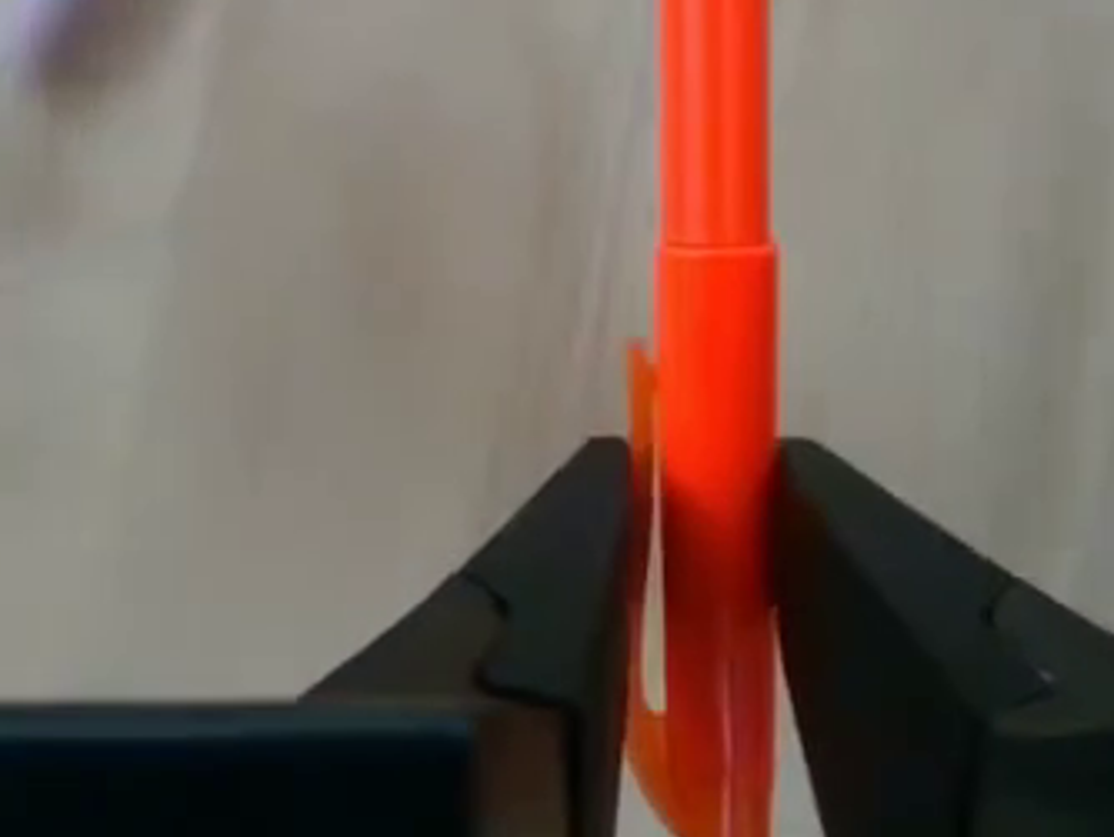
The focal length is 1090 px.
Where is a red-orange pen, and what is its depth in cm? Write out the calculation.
Pixel: (698, 745)
Edges: (658, 283), (775, 283)
Apparent span = 775 - 658 = 117 px
Actual span ≈ 1.0 cm
Depth = focal length * actual span / apparent span = 1090 * 1.0 / 117 = 9.3 cm
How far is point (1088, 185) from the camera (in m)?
0.142
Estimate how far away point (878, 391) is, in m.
0.139
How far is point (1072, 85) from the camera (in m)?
0.141
